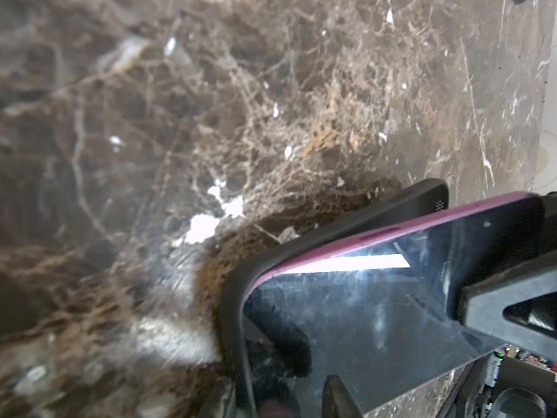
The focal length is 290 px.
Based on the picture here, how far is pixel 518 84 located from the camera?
0.338m

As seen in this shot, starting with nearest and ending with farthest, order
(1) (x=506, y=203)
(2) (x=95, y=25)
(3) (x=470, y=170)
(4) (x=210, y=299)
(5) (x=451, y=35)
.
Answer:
(2) (x=95, y=25), (4) (x=210, y=299), (1) (x=506, y=203), (5) (x=451, y=35), (3) (x=470, y=170)

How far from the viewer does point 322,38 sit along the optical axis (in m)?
0.113

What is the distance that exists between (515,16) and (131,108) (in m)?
0.383

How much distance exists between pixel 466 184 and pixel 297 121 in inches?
8.15

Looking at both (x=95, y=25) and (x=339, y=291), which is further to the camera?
(x=339, y=291)

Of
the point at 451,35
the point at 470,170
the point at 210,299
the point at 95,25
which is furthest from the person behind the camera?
the point at 470,170

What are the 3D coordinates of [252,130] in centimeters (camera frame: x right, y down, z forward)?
(-0.8, -2.3, 9.4)

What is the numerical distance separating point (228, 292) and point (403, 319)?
0.073 meters

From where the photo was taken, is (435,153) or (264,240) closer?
(264,240)

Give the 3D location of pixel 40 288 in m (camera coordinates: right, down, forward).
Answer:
(-0.050, 0.016, 0.060)

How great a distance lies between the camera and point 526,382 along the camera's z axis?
32.3cm

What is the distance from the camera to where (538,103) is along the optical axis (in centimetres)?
43.7

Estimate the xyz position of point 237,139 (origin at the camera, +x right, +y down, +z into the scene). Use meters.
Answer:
(-0.013, -0.019, 0.090)

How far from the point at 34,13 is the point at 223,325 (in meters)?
0.080

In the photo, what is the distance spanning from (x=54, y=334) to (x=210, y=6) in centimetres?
8.5

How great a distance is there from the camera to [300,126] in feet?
0.355

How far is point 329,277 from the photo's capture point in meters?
0.095

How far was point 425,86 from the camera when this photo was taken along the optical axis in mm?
176

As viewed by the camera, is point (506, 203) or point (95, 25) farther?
point (506, 203)

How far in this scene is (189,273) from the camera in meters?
0.083

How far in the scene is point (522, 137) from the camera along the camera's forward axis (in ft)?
1.266

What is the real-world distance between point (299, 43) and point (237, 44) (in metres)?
0.027
